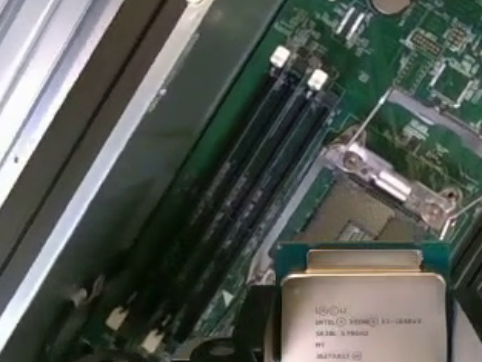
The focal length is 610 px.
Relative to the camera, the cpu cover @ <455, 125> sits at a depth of 28.2 cm.
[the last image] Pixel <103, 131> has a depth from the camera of 15.1 cm.
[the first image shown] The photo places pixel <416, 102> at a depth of 28.3 cm.
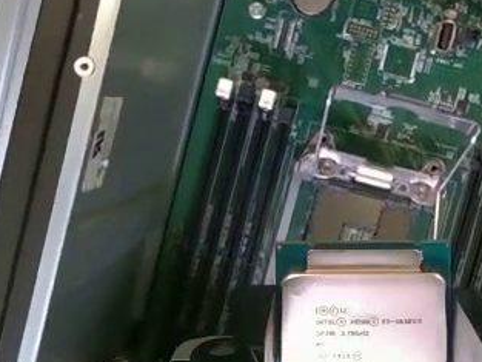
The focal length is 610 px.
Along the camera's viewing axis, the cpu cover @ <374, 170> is 27.9 cm out.
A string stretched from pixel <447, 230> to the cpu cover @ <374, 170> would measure 4.7 cm.
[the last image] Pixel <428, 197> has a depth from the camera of 28.0 cm.
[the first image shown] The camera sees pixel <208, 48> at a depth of 22.1 cm.
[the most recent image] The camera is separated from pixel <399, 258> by 14.8 cm.
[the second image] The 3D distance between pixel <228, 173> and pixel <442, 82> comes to 11.1 cm.
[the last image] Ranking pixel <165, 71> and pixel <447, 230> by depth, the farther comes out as pixel <447, 230>.
